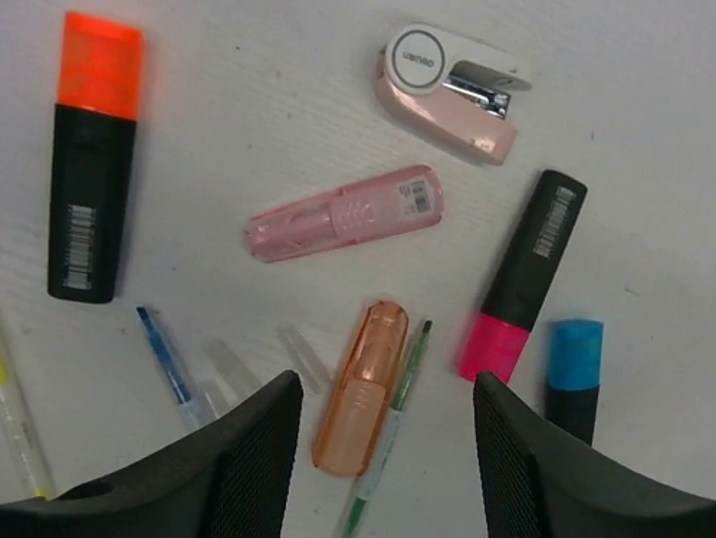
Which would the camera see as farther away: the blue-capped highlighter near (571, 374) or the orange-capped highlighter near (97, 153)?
the blue-capped highlighter
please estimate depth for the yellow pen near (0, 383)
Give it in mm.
around 225 millimeters
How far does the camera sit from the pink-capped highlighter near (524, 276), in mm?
around 259 millimeters
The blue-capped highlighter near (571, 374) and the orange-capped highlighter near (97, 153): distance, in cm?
around 22.6 centimeters
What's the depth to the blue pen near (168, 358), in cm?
around 24.0 centimeters
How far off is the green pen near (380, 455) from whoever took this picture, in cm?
around 27.6 centimeters
